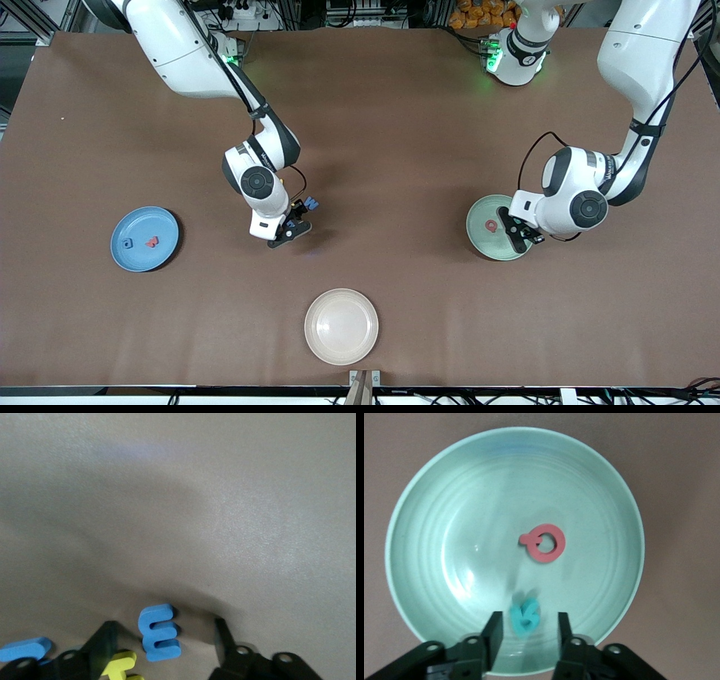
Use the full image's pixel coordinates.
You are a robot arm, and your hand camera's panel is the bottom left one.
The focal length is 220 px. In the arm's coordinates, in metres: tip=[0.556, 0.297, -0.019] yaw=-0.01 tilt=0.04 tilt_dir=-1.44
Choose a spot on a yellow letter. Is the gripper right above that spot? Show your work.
Yellow letter: pixel (117, 666)
Spot straight below the gripper: (165, 625)
Gap right in the picture ≈ -0.031 m
Gap up in the picture ≈ -0.017 m
Picture right, in the arm's axes = (cos(yaw), sin(yaw)) = (cos(-0.01), sin(-0.01)) = (1.000, -0.010)
Picture up, in the arm's axes = (-sin(yaw), cos(yaw)) = (0.010, 1.000)
Move = gap right * picture right + gap up * picture up = -0.031 * (1.000, -0.010) + (-0.017) * (0.010, 1.000) = (-0.031, -0.017) m
New position = tip + move = (0.556, 0.297) + (-0.031, -0.017) = (0.525, 0.280) m
Distance to move = sqrt((-0.031)^2 + (-0.017)^2) = 0.035 m
Lined up (within 0.02 m)? 0.035 >= 0.02, so no
